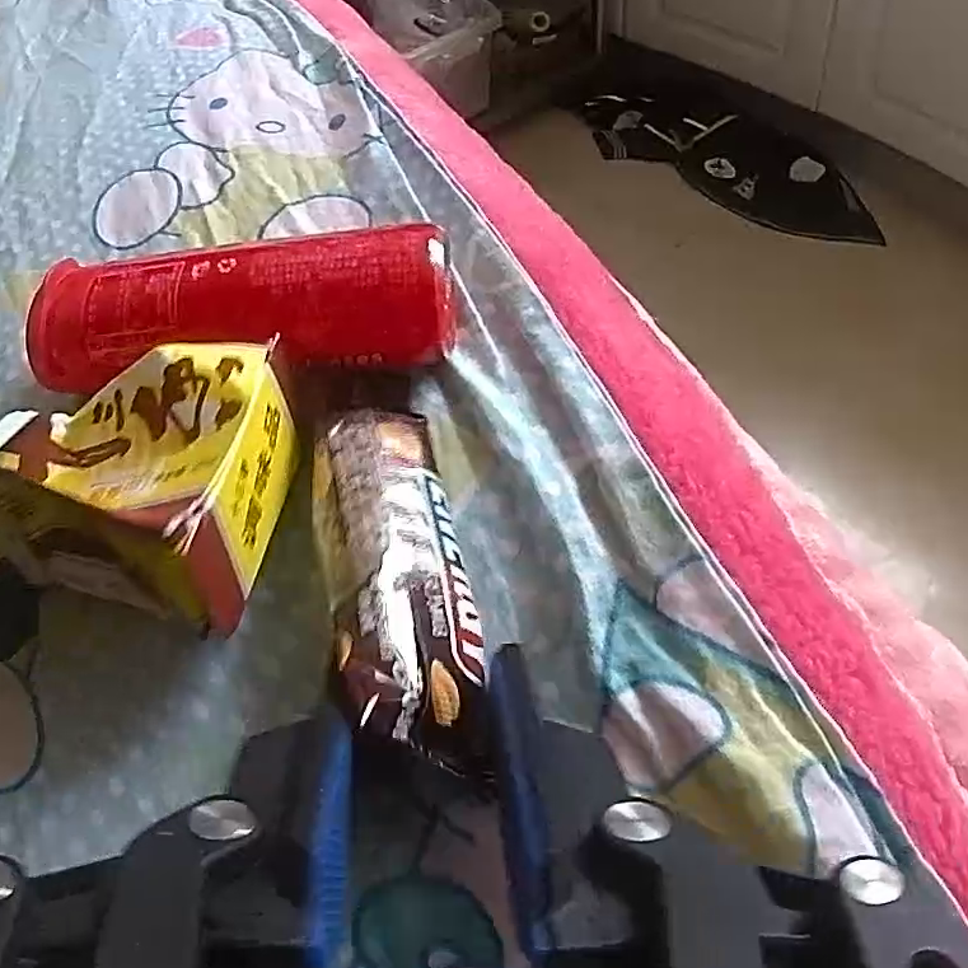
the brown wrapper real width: 22 millimeters
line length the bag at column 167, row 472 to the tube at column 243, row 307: 43 millimeters
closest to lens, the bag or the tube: the bag
